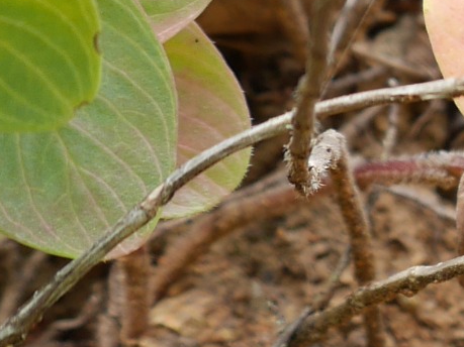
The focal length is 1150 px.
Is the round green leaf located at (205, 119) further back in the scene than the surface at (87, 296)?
no
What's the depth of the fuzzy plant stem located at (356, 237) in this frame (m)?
Maybe 0.157 m.
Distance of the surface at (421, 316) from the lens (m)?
It's 0.191 m away.
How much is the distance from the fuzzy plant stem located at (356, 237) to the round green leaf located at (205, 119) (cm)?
About 2.7 cm, straight-line.
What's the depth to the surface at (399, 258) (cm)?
The surface at (399, 258) sits about 20.1 cm away.
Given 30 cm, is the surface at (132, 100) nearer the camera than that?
yes
